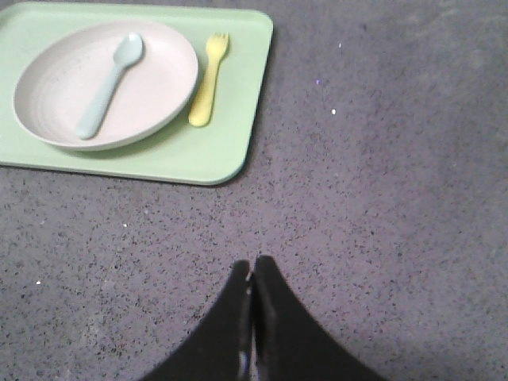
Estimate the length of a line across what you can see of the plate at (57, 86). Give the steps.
Actual size: about 19.4 cm
Edges: (15, 114), (196, 58)
Size in the image = sqrt((196 - 15)^2 + (114 - 58)^2) = 189 px
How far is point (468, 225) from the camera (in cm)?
32.9
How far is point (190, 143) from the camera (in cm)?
39.8
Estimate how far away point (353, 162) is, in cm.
37.4
